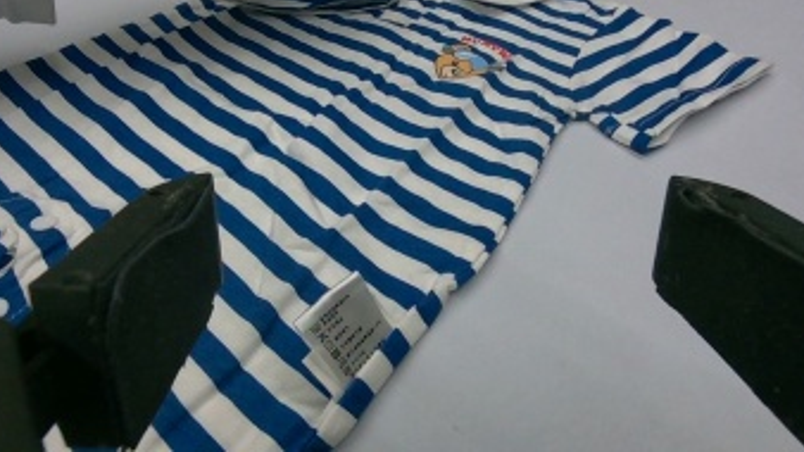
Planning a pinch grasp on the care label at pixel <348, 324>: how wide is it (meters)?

0.026 meters.

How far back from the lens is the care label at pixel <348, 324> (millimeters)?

154 millimeters.

